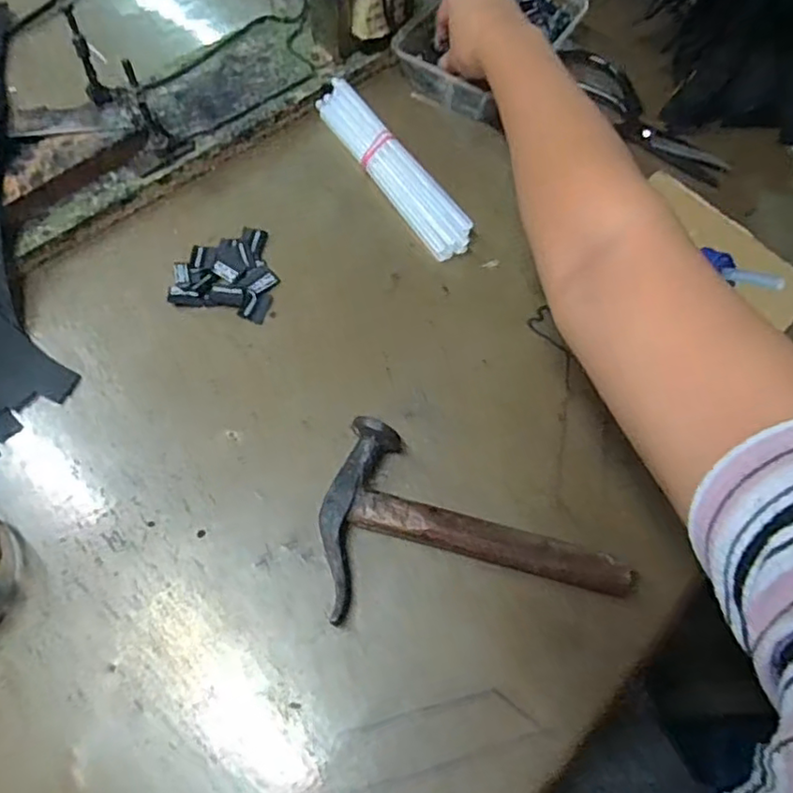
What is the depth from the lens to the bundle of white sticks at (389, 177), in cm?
49.9
